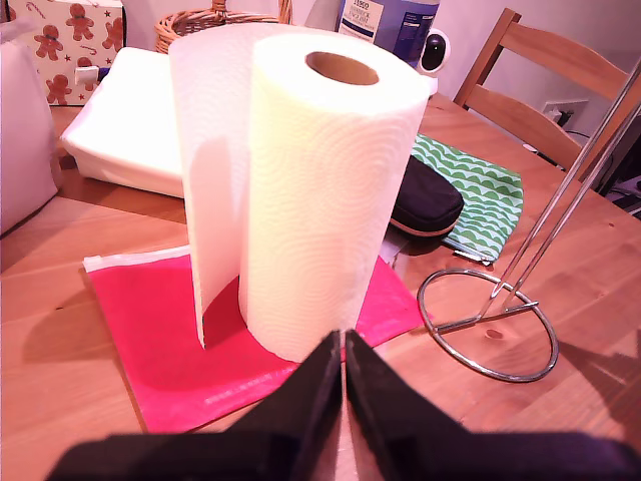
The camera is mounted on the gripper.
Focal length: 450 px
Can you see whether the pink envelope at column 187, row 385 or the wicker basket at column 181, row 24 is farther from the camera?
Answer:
the wicker basket
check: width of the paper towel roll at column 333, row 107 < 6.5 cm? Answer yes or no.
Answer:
no
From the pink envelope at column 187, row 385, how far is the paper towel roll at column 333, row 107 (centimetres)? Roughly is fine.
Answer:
22 cm
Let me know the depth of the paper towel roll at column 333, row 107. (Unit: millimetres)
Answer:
207 mm
